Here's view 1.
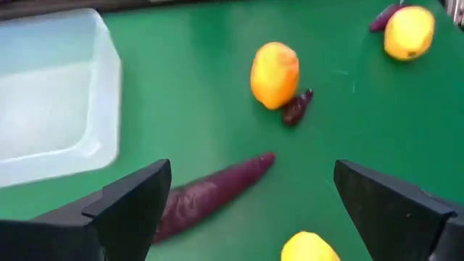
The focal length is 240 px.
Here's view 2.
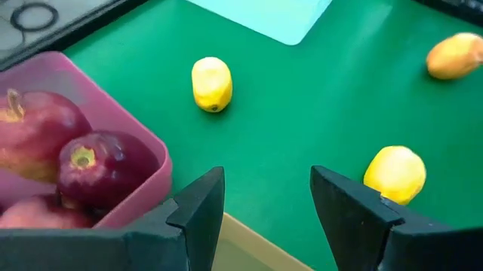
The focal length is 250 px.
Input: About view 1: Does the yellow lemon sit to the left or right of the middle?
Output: right
